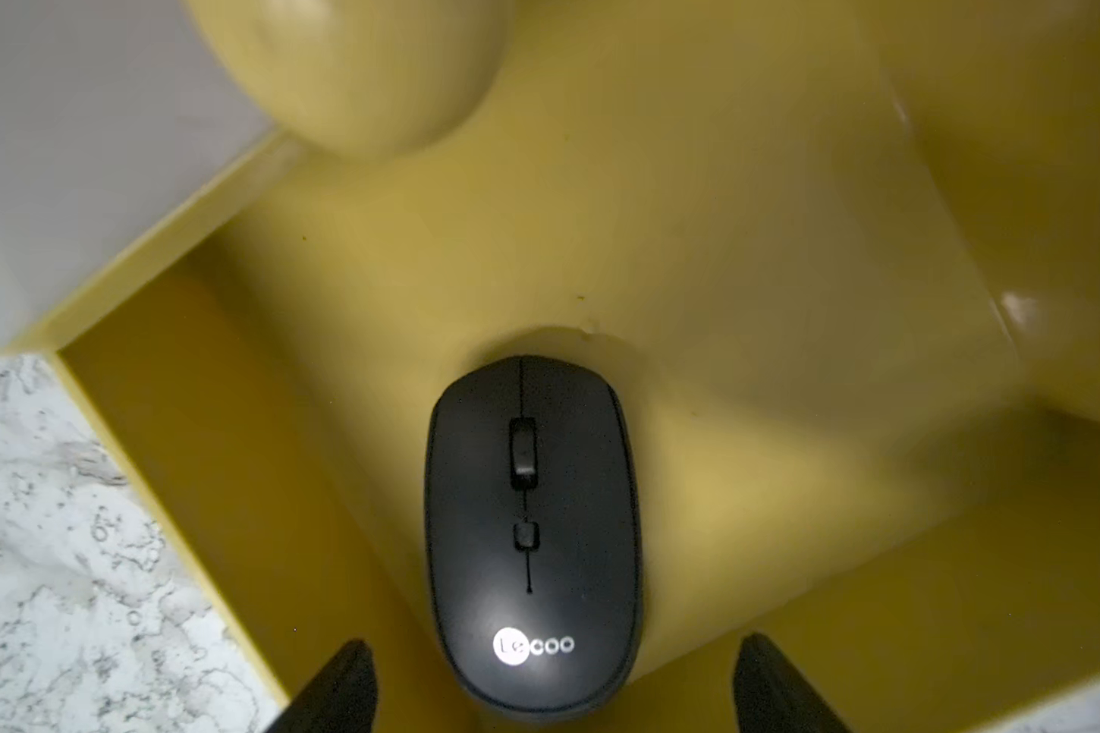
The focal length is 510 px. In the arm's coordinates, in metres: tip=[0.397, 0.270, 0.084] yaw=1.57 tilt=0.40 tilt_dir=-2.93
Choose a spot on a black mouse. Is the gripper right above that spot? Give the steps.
Black mouse: at (530, 504)
Spot straight below the gripper: (561, 591)
Gap right in the picture ~ -0.009 m
Gap up in the picture ~ 0.021 m
Picture right, in the arm's axes = (cos(yaw), sin(yaw)) = (cos(1.57), sin(1.57)) = (0.001, 1.000)
Picture up, in the arm's axes = (-sin(yaw), cos(yaw)) = (-1.000, 0.001)
Move = gap right * picture right + gap up * picture up = -0.009 * (0.001, 1.000) + 0.021 * (-1.000, 0.001) = (-0.021, -0.009) m
New position = tip + move = (0.397, 0.270) + (-0.021, -0.009) = (0.376, 0.261) m
Length of the move = sqrt((-0.021)**2 + (-0.009)**2) = 0.023 m
Lined up (within 0.02 m)? 0.023 >= 0.02, so no
